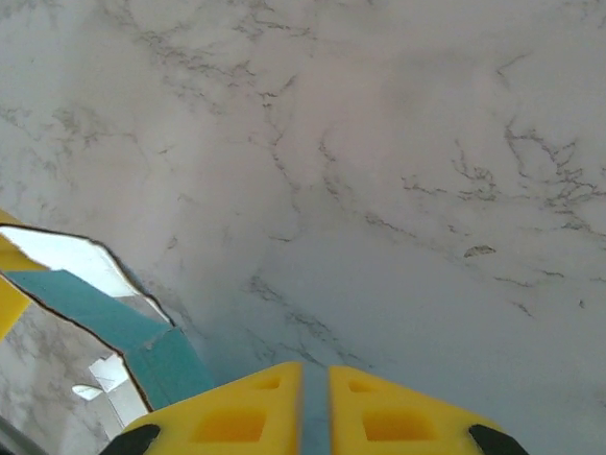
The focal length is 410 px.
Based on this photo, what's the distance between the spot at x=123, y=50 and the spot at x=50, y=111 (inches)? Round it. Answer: 5 inches.
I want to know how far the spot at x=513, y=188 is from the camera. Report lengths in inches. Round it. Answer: 8 inches.
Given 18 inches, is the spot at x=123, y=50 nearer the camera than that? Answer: Yes.
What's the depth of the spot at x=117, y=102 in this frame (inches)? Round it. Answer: 14 inches.
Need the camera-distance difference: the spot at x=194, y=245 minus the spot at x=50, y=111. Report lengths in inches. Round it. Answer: -4 inches.
